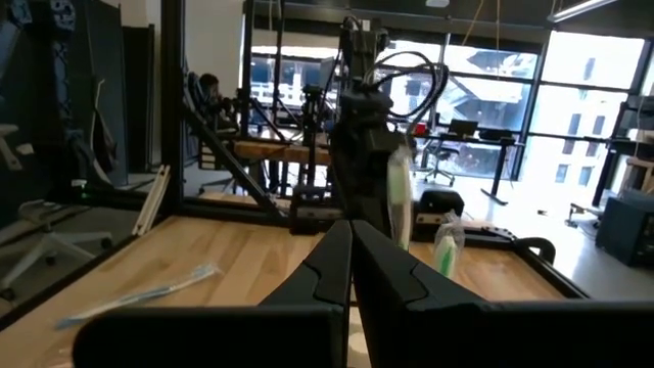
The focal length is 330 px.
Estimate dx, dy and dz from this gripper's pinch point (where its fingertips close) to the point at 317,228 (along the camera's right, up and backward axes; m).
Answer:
(-0.026, -0.078, -0.573)

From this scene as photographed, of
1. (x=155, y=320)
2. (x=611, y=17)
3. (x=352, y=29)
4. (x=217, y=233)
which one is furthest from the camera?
(x=611, y=17)

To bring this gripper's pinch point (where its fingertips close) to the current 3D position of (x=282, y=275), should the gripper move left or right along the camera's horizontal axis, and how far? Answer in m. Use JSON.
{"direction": "left", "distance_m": 0.076}

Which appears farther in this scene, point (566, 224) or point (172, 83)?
point (566, 224)

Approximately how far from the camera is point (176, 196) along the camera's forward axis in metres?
0.68

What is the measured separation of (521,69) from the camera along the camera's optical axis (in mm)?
4074

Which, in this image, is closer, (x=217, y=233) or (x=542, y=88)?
(x=217, y=233)

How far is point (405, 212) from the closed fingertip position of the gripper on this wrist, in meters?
0.20

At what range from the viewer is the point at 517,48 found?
398.4 cm

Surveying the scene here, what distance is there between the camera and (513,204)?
3797 mm

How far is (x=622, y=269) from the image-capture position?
8.109 ft

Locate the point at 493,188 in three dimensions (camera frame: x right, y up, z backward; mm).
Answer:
(2072, -89, -4075)

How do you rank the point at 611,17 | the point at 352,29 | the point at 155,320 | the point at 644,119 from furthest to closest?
the point at 611,17, the point at 644,119, the point at 352,29, the point at 155,320

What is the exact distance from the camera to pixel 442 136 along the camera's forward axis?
390.5 cm

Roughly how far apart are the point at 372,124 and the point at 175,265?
367mm

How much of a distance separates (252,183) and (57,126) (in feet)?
1.34

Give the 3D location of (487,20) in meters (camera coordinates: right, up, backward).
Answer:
(1.937, 1.905, -3.908)

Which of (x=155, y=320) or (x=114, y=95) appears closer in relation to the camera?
(x=155, y=320)

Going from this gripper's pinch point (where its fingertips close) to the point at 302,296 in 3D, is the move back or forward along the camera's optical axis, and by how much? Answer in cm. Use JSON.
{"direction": "back", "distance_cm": 4.9}

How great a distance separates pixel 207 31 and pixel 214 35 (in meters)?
0.08

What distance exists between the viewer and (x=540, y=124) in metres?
4.23

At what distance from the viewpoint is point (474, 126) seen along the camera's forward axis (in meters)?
3.88

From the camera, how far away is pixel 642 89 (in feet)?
12.88

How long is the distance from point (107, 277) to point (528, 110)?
483.1cm

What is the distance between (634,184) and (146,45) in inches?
194.67

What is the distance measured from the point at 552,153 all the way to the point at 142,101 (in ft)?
16.22

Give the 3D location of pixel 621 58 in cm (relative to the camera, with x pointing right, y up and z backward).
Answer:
(357.1, 147.2, -395.1)
